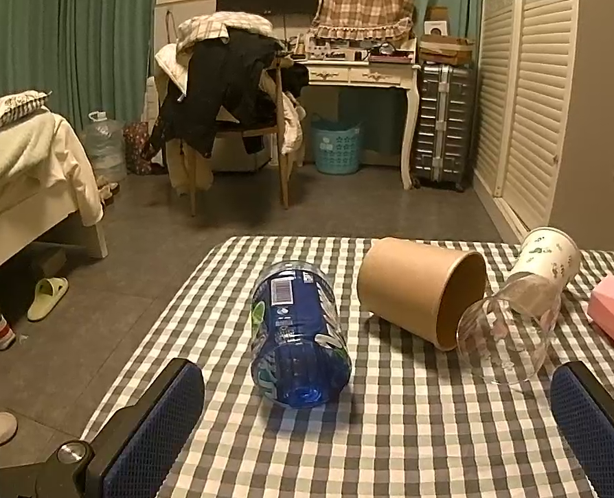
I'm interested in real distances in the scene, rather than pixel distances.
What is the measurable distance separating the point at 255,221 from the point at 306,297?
5.482ft

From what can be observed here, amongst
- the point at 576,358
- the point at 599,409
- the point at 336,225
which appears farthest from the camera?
the point at 336,225

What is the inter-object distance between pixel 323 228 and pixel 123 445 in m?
1.808

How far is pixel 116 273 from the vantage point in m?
1.527

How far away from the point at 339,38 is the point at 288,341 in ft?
7.806

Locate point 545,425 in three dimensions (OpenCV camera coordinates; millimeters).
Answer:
(167, 130, 250)

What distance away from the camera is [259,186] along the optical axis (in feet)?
7.837

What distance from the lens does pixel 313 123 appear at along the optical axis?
2588 millimetres

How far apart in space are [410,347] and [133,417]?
0.971 feet

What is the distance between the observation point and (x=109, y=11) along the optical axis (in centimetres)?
274.3

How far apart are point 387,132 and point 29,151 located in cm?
205.1

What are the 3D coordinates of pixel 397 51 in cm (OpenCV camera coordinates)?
(46.6, -109.4, 211.2)

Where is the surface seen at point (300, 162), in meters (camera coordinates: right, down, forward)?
(-0.049, -0.554, 2.681)

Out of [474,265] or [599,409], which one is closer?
[599,409]

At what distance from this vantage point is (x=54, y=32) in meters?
2.732

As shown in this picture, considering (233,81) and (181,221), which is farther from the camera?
(181,221)

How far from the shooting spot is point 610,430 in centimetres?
7.0

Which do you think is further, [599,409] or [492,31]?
[492,31]

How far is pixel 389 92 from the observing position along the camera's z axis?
2417mm

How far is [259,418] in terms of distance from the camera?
0.936 feet

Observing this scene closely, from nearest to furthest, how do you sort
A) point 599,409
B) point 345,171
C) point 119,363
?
point 599,409 → point 119,363 → point 345,171

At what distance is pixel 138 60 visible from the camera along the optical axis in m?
2.850

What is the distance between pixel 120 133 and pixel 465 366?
108.99 inches
